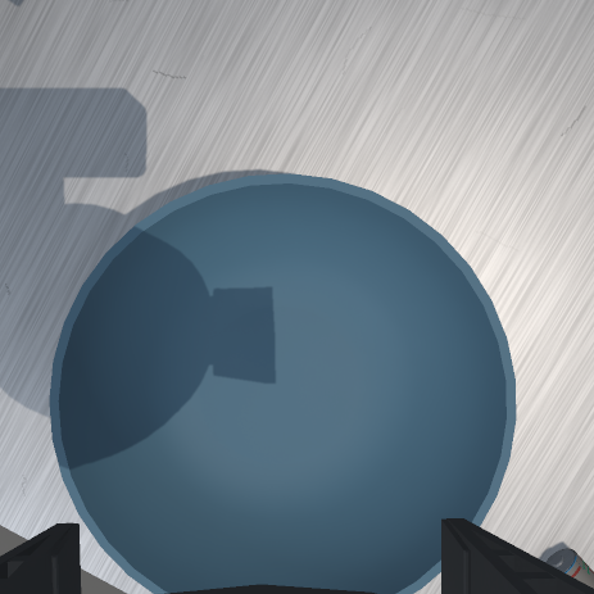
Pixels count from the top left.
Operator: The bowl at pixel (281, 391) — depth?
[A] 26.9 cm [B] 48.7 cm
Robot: [A] 26.9 cm
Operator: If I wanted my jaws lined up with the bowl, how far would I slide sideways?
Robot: right 0.9 cm
